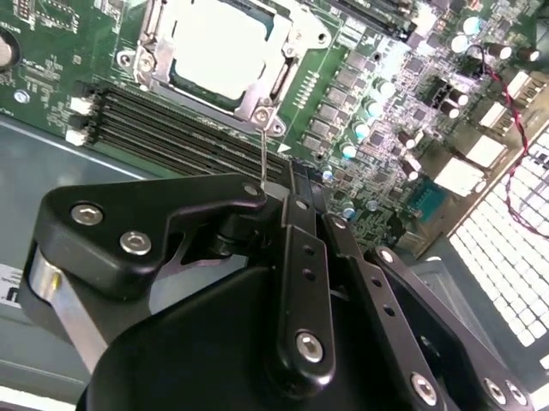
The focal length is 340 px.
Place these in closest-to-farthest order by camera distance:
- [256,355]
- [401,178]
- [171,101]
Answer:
[256,355], [171,101], [401,178]

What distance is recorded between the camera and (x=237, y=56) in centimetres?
18.0

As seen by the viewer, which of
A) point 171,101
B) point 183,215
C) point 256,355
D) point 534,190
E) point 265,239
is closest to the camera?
point 256,355

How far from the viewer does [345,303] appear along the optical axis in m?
0.089

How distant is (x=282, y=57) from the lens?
18.2cm

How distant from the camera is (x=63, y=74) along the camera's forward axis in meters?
0.194

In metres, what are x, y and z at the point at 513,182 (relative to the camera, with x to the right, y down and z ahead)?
(0.124, -0.011, 0.174)

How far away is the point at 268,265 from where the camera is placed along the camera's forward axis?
0.091 m

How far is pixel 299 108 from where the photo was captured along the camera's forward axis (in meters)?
0.201

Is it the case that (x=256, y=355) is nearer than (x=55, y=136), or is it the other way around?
(x=256, y=355)

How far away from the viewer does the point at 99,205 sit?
0.247 ft

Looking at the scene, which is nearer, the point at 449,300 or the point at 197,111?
the point at 449,300

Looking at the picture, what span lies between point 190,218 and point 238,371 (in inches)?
1.71

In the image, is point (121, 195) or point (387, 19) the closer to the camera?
point (121, 195)

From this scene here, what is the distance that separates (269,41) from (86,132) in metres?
0.119

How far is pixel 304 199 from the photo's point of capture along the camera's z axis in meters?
0.123

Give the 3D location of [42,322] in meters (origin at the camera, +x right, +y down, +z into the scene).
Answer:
(-0.055, 0.028, 0.080)

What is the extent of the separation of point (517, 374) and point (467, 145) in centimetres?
11.5

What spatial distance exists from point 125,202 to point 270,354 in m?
0.048

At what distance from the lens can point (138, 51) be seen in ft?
0.598

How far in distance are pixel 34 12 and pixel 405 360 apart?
0.757 ft

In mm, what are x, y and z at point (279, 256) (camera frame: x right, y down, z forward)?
(2, 14, 89)

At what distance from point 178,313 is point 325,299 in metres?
0.032
